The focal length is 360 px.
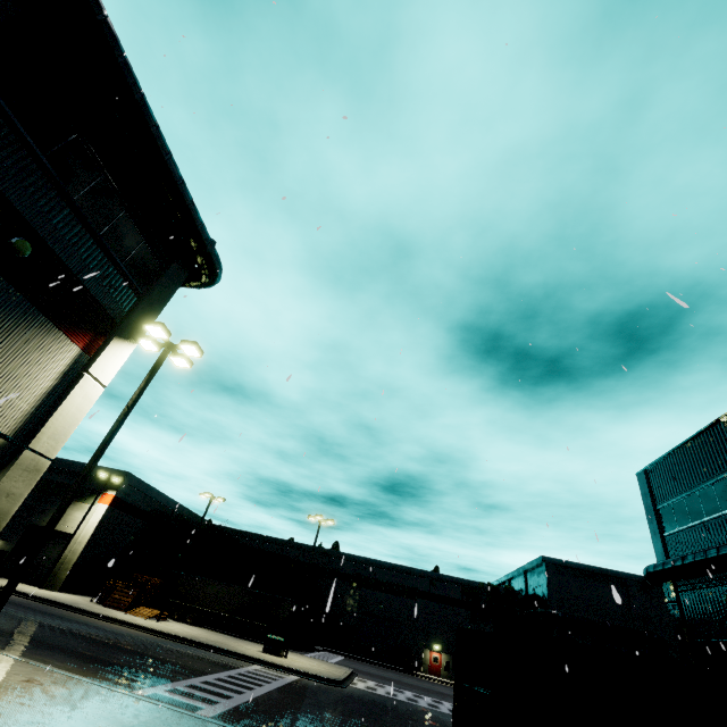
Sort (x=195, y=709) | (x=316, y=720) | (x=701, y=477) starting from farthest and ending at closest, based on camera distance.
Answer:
(x=701, y=477) > (x=316, y=720) > (x=195, y=709)

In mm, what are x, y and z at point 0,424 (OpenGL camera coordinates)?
(-9204, -1541, -9219)

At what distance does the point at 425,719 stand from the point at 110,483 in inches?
1388

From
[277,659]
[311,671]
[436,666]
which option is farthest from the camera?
[436,666]

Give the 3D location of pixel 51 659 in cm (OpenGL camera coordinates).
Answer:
(-1129, -1071, -1316)

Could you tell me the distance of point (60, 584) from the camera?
105ft

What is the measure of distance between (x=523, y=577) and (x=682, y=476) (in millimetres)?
46693

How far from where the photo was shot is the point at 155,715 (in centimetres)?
951

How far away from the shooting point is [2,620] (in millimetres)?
17250

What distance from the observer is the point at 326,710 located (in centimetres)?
1583

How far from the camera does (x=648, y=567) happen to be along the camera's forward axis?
826 inches

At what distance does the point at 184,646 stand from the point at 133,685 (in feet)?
40.8

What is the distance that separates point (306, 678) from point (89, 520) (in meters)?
27.0

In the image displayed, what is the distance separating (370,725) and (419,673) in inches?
1424

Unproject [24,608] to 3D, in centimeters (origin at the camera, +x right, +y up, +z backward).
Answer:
(-2045, -1476, -2192)

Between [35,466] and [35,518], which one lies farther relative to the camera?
[35,518]

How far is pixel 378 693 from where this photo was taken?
2362 cm

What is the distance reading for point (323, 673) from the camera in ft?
79.2

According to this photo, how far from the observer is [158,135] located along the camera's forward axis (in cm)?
1130

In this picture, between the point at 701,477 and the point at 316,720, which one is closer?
the point at 316,720

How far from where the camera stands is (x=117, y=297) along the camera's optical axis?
12141 mm

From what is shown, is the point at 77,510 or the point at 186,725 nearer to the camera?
the point at 186,725

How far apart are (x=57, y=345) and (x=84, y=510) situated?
35.3 m
